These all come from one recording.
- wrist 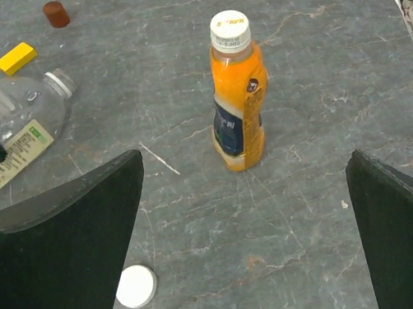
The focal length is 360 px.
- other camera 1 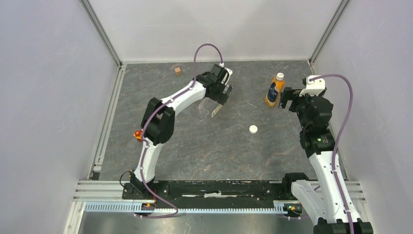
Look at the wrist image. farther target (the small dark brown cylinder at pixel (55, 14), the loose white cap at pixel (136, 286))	small dark brown cylinder
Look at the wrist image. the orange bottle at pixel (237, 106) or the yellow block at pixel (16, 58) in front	orange bottle
